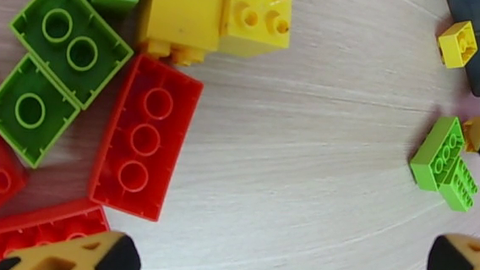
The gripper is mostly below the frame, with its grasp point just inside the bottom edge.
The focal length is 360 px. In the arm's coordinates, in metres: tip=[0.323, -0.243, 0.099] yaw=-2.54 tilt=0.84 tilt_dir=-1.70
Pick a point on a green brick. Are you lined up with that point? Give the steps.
Green brick: at (30, 111)
Going straight down, the gripper lands at: (175, 197)
Error right in the image: about -0.070 m
Error up in the image: about 0.039 m
Image right, in the arm's axes = (cos(yaw), sin(yaw)) = (cos(-2.54), sin(-2.54)) = (-0.824, -0.566)
Image up, in the arm's axes = (-sin(yaw), cos(yaw)) = (0.566, -0.824)
Move = error right * image right + error up * image up = -0.070 * (-0.824, -0.566) + 0.039 * (0.566, -0.824) = (0.080, 0.007) m
Target = tip + move = (0.323, -0.243) + (0.080, 0.007) = (0.403, -0.236) m
Distance to move = sqrt(0.080^2 + 0.007^2) = 0.080 m
Lined up (within 0.02 m)? 0.080 >= 0.02, so no
